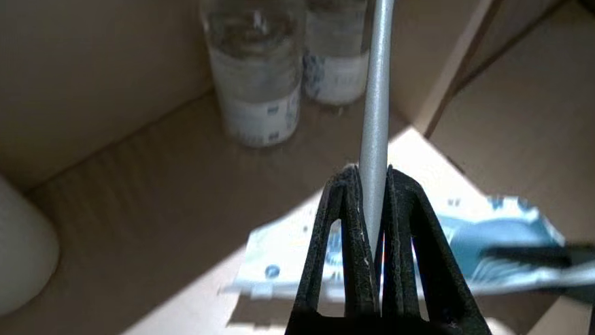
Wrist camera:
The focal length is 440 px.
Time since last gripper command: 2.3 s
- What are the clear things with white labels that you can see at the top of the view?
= They are two clear bottles.
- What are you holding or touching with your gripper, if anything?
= A thin, pale grey rod
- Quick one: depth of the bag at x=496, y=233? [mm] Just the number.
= 288
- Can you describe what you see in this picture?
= Black gripper fingers hold a pale grey rod above a wooden-looking surface with a white and blue packet, two clear labelled bottles and part of a rounded white object.
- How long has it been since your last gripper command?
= It has been 2.3 s since my last gripper command.
